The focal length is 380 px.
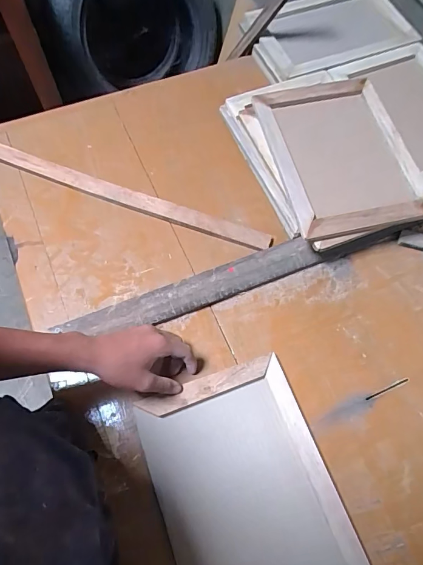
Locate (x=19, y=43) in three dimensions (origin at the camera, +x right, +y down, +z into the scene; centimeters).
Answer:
(-53.7, -65.4, 116.9)

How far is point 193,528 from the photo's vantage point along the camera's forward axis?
1.434 ft

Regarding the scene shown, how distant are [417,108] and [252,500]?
0.746 meters

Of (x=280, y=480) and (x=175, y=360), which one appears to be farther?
(x=175, y=360)

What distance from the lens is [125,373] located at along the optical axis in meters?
0.437

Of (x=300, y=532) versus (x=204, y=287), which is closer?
(x=300, y=532)

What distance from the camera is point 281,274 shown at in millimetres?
590

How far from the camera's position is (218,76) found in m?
0.786

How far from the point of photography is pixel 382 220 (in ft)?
1.860

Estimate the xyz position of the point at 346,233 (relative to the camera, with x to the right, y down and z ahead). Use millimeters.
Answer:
(196, -65, 564)

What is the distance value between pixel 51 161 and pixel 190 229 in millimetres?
275

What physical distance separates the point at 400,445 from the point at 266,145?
1.568ft

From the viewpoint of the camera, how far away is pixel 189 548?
0.427 meters

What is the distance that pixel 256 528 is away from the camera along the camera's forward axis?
0.433 meters

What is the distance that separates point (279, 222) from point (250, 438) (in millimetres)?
346

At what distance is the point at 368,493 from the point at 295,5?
2.999 ft

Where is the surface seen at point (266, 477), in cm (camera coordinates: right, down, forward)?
(6.9, 24.8, 45.6)

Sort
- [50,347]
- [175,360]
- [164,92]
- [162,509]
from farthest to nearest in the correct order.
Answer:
[164,92] > [175,360] > [162,509] > [50,347]

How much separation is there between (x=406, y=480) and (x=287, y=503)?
157mm

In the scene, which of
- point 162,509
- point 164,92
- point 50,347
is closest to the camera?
point 50,347

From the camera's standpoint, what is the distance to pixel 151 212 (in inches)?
25.39

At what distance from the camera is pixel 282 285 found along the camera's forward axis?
0.587m

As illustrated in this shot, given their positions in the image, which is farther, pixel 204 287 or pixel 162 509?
pixel 204 287
